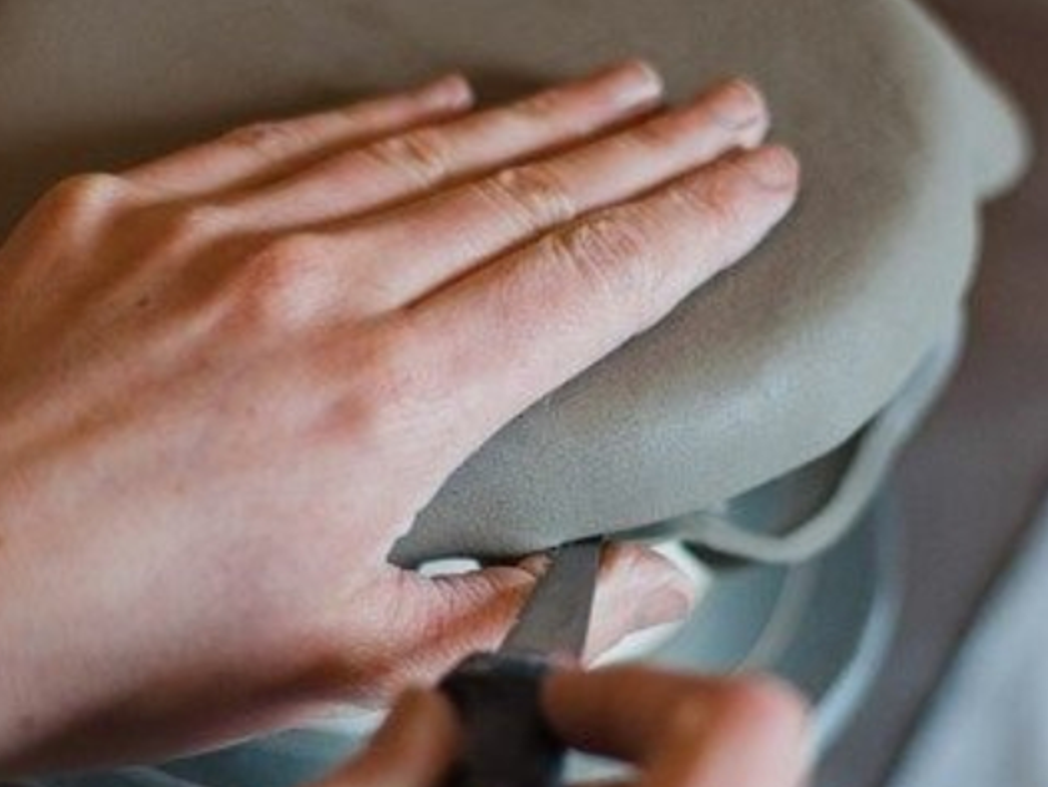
**Is the gray clay slab or the metal blade seen at (559, 604) the nearer one?**
The closer one is the metal blade.

**Using depth, how far is the gray clay slab seen at (516, 18) from the metal blade seen at (559, 604), in meters?**
They're about 0.198 m apart.

**Find the true width of the metal blade seen at (559, 604). (in meters)**
Probably around 0.013 m.

